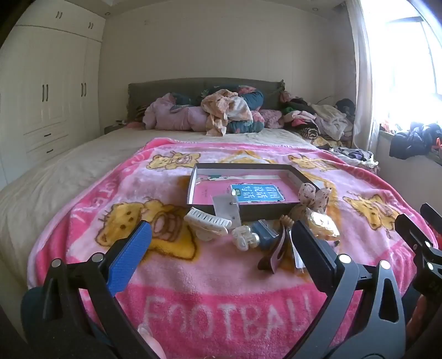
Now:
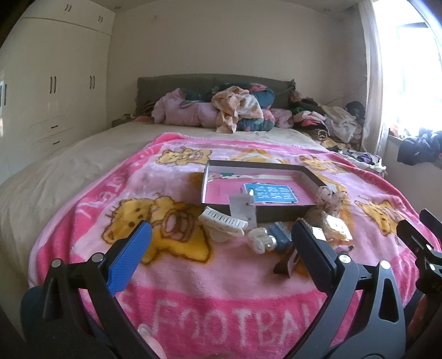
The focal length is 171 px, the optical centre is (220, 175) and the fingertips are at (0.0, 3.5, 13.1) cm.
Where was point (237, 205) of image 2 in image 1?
[221, 205]
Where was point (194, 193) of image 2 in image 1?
[183, 195]
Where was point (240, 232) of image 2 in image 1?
[224, 231]
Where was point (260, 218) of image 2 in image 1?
[244, 217]
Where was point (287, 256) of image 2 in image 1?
[271, 253]
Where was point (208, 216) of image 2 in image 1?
[193, 216]
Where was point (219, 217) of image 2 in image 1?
[203, 217]
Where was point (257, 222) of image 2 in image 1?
[241, 221]
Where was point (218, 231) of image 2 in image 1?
[203, 230]
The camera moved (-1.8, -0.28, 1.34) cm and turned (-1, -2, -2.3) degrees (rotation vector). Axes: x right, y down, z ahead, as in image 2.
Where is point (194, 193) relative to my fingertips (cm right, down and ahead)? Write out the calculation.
Match in image 1: (183, 195)
Lens distortion: small
Without the rotation = (183, 195) rotated by (1, 2, 2.3) degrees = (189, 190)
Parallax in x = 189 − 194 = -5 px, too small to triangulate
Depth by eye ≈ 38.3 cm
Right of the camera = (x − centre x) × depth / focal length = (194 − 220) × 38.3 / 171 = -5.8 cm
Down from the camera = (y − centre y) × depth / focal length = (193 − 175) × 38.3 / 171 = 4.0 cm
Offset = (right, down, depth) − fingertips = (-5.8, 4.0, 38.3) − (0.0, 3.5, 13.1) = (-5.8, 0.5, 25.2) cm
Is that point where the fingertips would close? no
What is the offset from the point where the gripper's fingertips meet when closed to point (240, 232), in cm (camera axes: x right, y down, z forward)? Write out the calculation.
Match in image 1: (224, 231)
Lens distortion: too large to triangulate
Depth by eye ≈ 23.8 cm
Right of the camera ≈ 3.0 cm
Down from the camera ≈ 8.3 cm
Offset = (right, down, depth) − fingertips = (3.0, 8.3, 23.8) − (0.0, 3.5, 13.1) = (3.0, 4.8, 10.7) cm
Is that point where the fingertips would close? no
